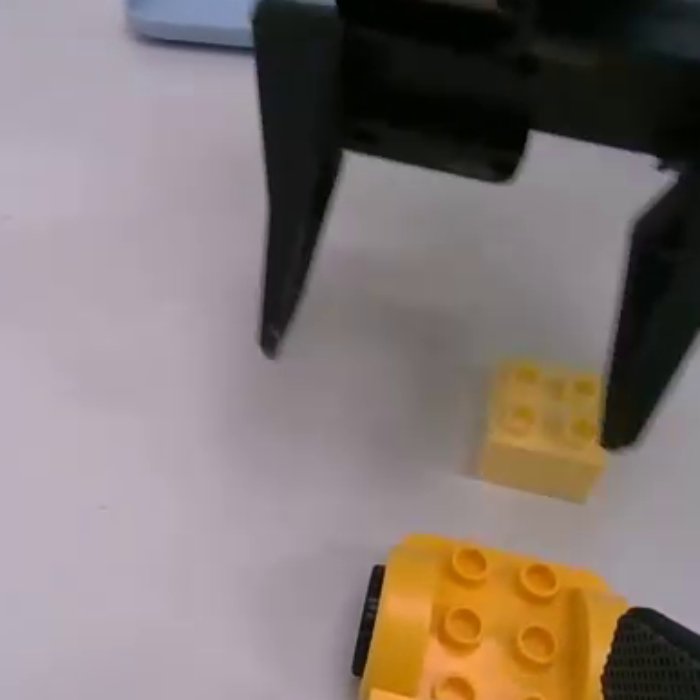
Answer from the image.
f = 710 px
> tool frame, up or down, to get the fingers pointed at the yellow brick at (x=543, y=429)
Down.
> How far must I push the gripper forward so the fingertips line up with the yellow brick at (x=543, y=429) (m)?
0.107 m.
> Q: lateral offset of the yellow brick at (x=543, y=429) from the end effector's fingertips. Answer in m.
0.079 m right.
